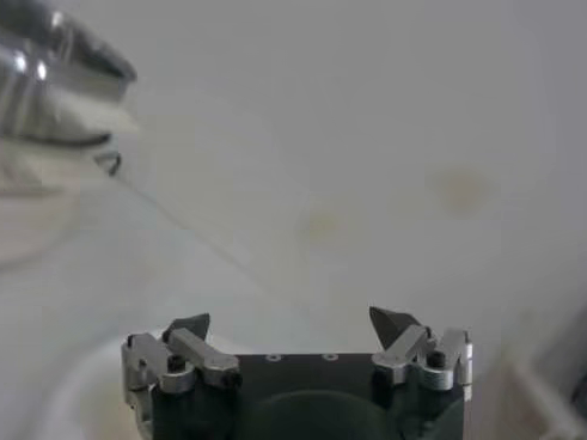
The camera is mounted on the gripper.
Camera-wise, the spot at (196, 121) or the spot at (355, 383), which is closer?
The spot at (355, 383) is the nearer one.
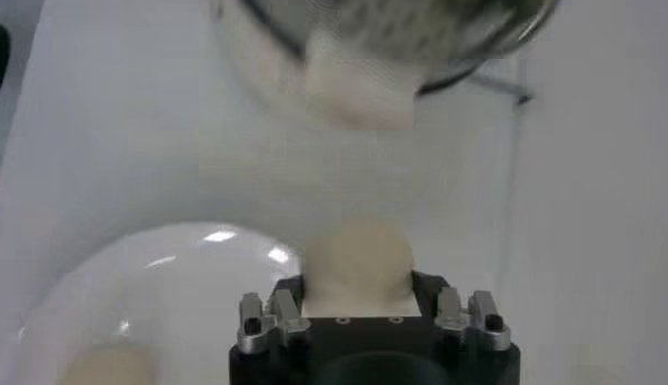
Camera-wise, the spot at (131, 255) or the spot at (344, 356), which is closer?
The spot at (344, 356) is the nearer one.
